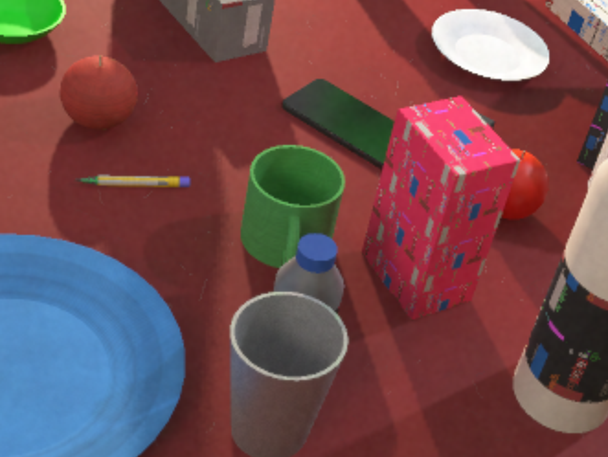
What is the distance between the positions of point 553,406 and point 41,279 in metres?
0.433

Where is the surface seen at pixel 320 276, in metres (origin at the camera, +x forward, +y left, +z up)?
(0.917, -0.013, -0.036)

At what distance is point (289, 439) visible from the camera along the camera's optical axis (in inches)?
35.50

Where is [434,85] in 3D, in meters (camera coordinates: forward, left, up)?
(1.319, -0.145, 0.160)

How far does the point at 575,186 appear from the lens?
1225 millimetres

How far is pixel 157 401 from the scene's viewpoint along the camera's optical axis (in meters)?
0.927

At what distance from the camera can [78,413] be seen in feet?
3.036

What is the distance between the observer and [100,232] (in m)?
1.075

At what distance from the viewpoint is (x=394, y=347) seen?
40.29 inches

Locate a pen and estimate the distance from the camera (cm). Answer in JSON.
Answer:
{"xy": [138, 180], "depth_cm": 111.9}

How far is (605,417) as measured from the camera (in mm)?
988

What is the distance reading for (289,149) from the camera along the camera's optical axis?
108.3 cm
